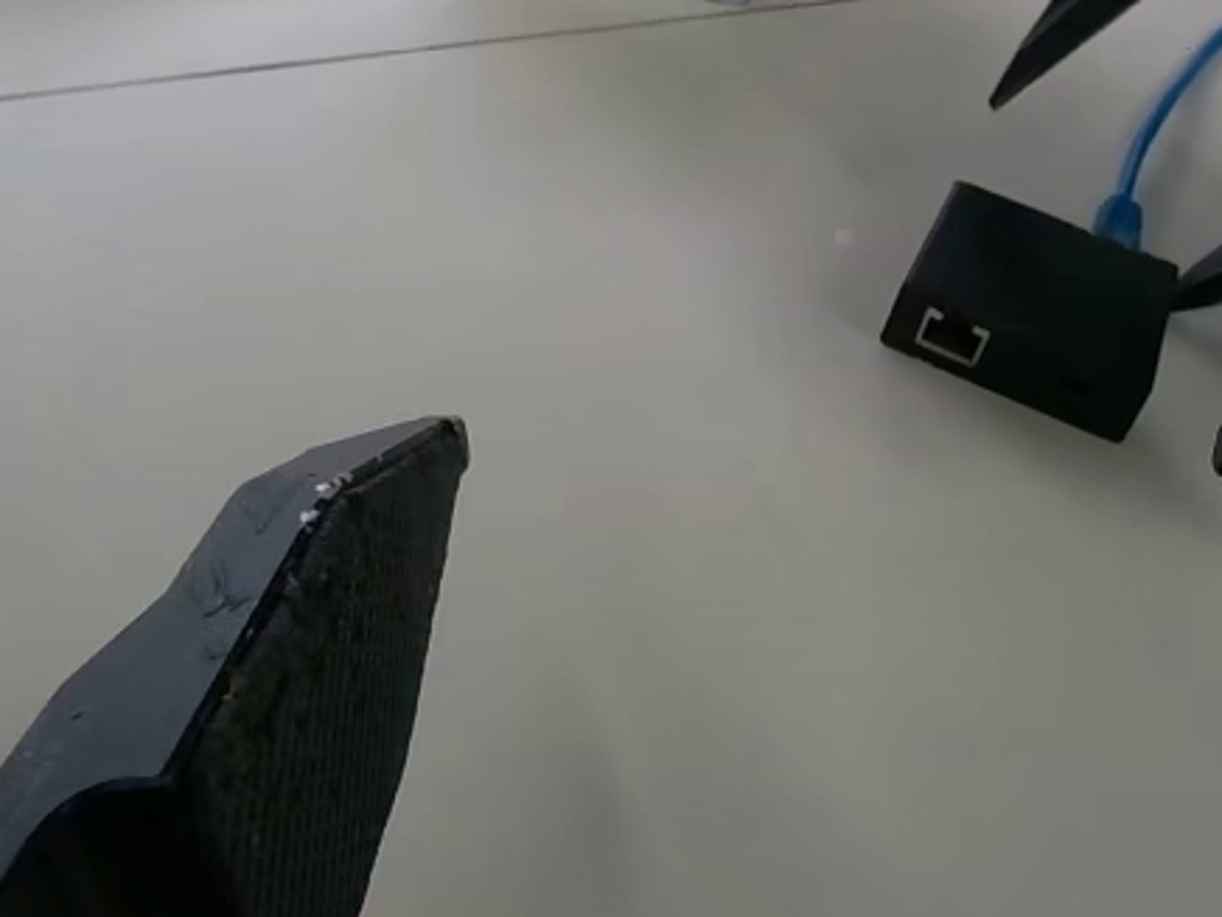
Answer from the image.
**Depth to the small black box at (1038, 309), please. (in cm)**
21.1

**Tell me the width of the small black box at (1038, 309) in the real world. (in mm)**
49

